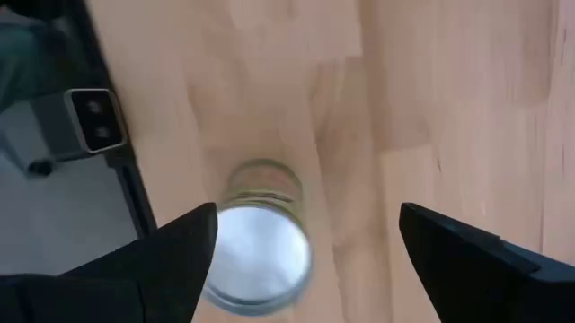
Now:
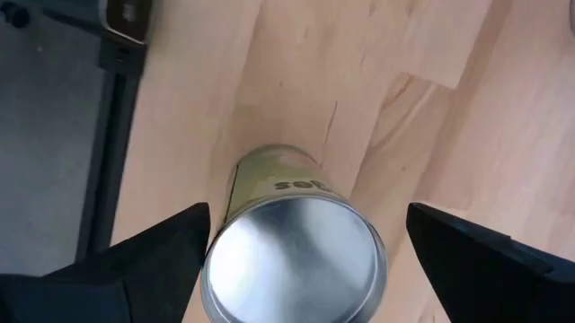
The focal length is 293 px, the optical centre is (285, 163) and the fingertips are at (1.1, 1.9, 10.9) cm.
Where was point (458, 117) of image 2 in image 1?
[377, 73]
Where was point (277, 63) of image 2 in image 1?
[217, 107]
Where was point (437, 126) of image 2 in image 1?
[363, 90]
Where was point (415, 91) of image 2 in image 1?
[329, 73]
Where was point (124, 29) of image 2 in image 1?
[105, 143]
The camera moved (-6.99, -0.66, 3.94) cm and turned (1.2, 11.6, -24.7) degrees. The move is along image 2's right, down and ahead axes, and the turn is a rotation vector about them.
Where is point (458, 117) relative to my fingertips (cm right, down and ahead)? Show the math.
Same point in image 1: (377, 73)
Lens distortion: small
Corrected for the turn = (377, 73) rotated by (-1.2, -11.6, 24.7) degrees = (342, 116)
Disparity in x = 342 - 458 = -116 px
Pixels from centre = 342 - 285 = 57 px
Depth = (focal length * move right - pixels from centre * move ahead) / disparity = (293 * (-6.99) - 57 * 3.94) / (-116) = (-2048.07 - 224.58) / (-116) = -2272.65 / (-116) = 19.6 cm
Right of the camera: about 11.7 cm
Down from the camera: about -3.2 cm
Offset = (right, down, depth) - fingertips = (11.7, -3.2, 19.6) - (1.1, 1.9, 10.9) = (10.6, -5.1, 8.7) cm
Between the fingers? no
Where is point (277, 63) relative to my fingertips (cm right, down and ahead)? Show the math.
Same point in image 1: (217, 107)
Lens distortion: small
Corrected for the turn = (217, 107) rotated by (-1.2, -11.6, 24.7) degrees = (184, 72)
Disparity in x = 184 - 277 = -93 px
Pixels from centre = 184 - 285 = -101 px
Depth = (focal length * move right - pixels from centre * move ahead) / disparity = (293 * (-6.99) - (-101) * 3.94) / (-93) = (-2048.07 - (-397.94)) / (-93) = -1650.13 / (-93) = 17.7 cm
Right of the camera = (x - centre x) * depth / focal length = (277 - 285) * 17.7 / 293 = -0.5 cm
Down from the camera = (y - centre y) * depth / focal length = (63 - 163) * 17.7 / 293 = -6.0 cm
Offset = (right, down, depth) - fingertips = (-0.5, -6.0, 17.7) - (1.1, 1.9, 10.9) = (-1.6, -7.9, 6.8) cm
Between the fingers? no
